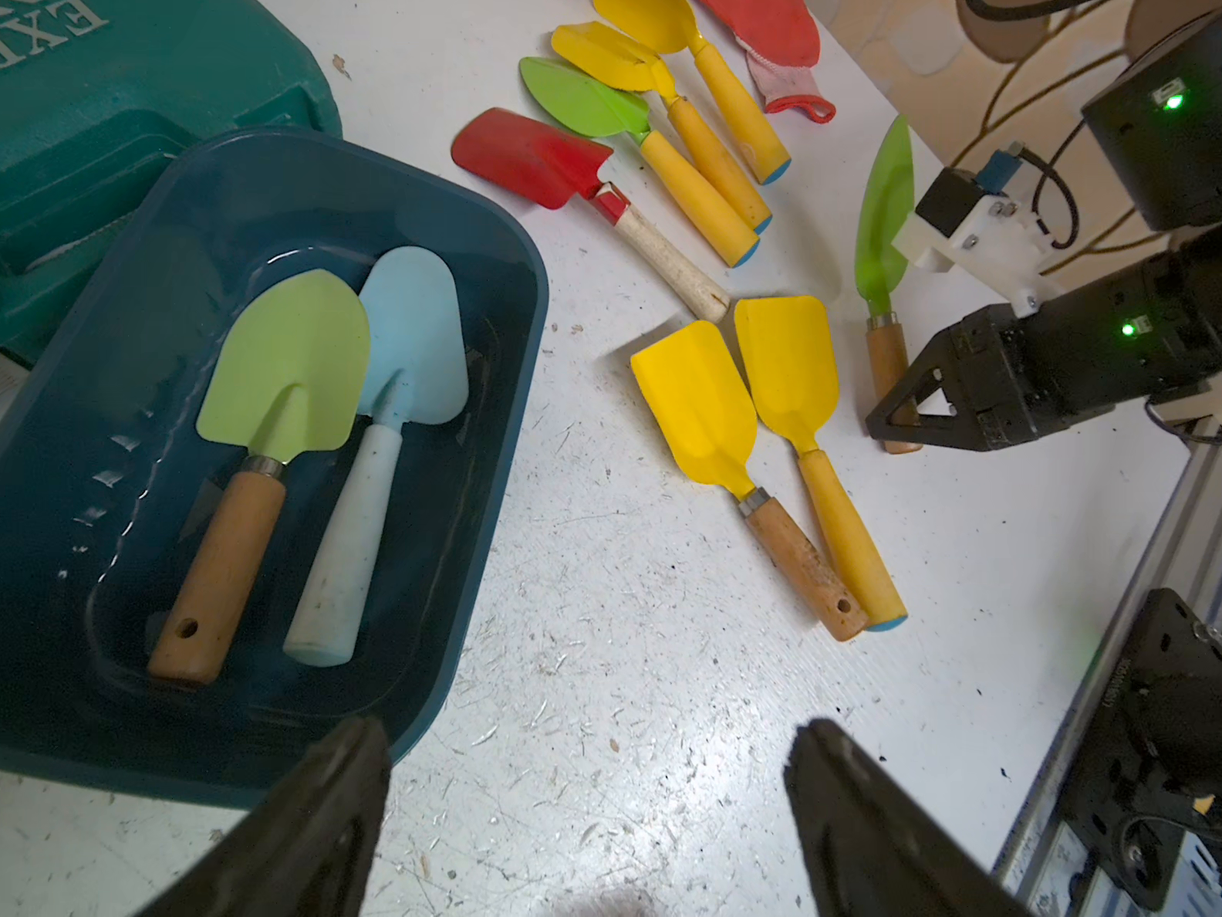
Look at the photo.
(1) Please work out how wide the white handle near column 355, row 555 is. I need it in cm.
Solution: 2.3 centimeters
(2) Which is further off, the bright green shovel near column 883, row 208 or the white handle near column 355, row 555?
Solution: the bright green shovel
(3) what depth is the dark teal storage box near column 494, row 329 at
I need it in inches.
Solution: 11.4 inches
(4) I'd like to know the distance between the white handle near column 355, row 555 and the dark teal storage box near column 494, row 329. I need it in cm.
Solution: 13.4 centimeters
